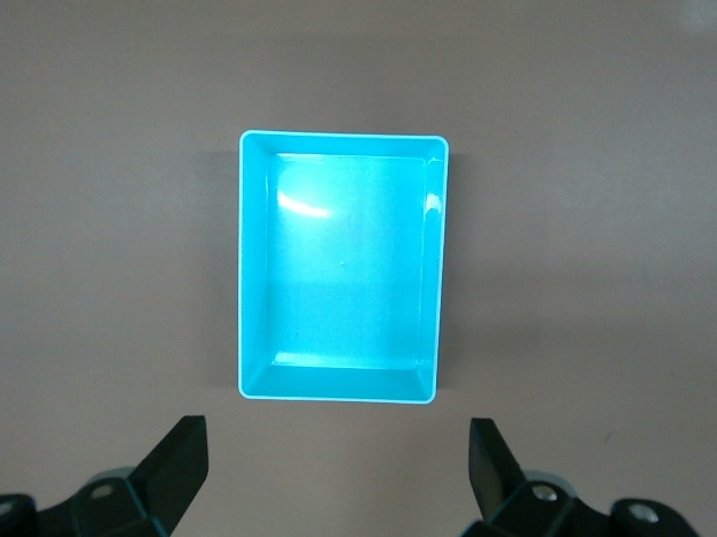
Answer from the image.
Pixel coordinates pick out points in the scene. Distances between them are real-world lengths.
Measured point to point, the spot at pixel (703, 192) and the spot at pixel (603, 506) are 0.484 m apart.
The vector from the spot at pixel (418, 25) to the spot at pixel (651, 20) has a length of 0.315 m.
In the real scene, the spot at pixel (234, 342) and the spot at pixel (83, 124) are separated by 0.362 m, point to point.
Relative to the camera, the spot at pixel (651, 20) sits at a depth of 0.594 m.
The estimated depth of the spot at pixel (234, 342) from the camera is 0.640 m.
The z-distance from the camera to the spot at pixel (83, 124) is 0.613 m.
